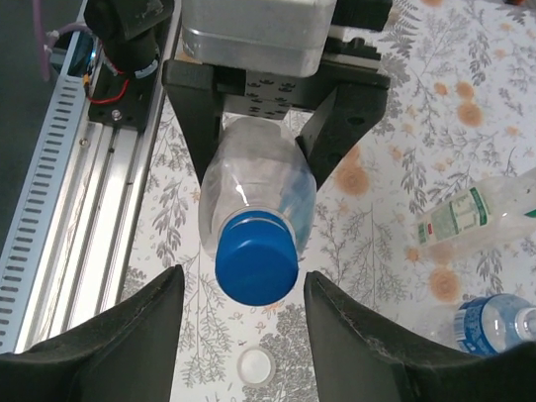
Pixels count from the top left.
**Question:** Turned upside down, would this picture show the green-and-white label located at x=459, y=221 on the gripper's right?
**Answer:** No.

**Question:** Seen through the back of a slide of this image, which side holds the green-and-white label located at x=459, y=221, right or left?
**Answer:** Left.

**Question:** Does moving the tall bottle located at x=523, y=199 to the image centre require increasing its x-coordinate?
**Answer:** No.

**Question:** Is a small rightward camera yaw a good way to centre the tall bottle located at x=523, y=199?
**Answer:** Yes.

